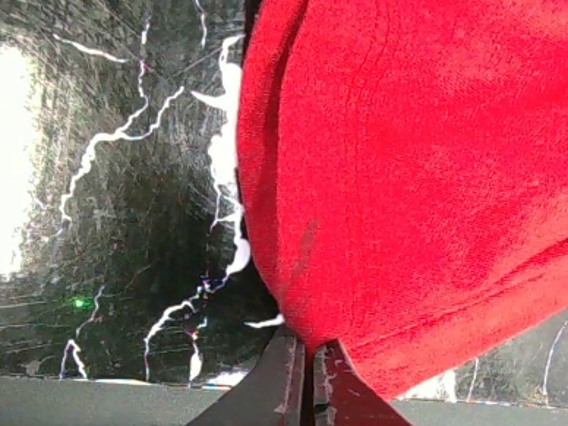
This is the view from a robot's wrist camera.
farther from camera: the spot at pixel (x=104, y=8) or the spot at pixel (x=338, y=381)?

The spot at pixel (x=104, y=8).

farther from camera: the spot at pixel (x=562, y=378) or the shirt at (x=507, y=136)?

The spot at pixel (x=562, y=378).

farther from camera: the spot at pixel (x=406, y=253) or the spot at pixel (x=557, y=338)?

The spot at pixel (x=557, y=338).

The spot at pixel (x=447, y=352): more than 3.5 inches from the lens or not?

Yes.

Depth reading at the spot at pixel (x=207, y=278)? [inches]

Around 5.8 inches.

